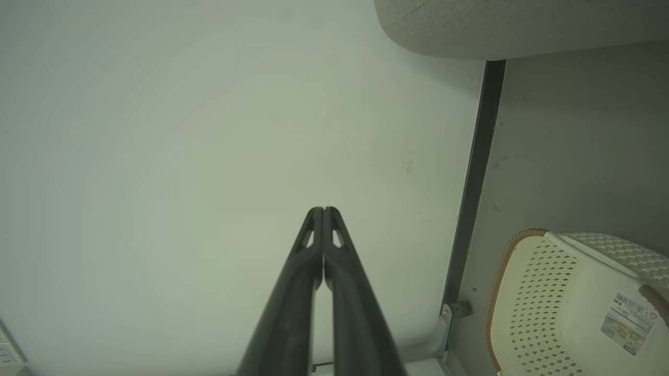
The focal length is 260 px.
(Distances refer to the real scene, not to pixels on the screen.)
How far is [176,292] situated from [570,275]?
0.853 m

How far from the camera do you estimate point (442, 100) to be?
551 millimetres

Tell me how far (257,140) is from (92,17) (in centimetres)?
32.7

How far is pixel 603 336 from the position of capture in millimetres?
400

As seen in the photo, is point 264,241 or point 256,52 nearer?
point 256,52

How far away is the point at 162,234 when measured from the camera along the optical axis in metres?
0.575

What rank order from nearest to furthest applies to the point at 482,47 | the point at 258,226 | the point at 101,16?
the point at 482,47, the point at 101,16, the point at 258,226

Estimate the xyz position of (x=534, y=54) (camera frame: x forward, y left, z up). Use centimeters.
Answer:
(34.7, -27.9, 21.5)

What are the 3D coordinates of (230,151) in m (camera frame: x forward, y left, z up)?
(0.528, 0.217, 0.116)

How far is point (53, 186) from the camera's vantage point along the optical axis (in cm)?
48.3

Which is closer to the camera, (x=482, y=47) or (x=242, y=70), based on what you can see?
(x=482, y=47)

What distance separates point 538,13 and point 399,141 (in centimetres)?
37.6

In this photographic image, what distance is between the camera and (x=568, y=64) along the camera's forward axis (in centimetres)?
41.2

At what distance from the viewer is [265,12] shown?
43.3 centimetres

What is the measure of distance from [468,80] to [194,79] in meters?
0.547

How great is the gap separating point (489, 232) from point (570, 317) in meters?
0.246

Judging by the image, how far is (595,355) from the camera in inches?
16.28

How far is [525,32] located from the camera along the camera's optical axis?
9.79 inches

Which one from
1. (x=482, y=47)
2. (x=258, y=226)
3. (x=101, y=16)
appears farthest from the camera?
(x=258, y=226)

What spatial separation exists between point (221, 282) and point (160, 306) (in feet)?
0.569

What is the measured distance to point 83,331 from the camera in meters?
0.640

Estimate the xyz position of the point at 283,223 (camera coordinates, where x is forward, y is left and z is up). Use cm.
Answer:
(62.0, 12.7, -3.8)
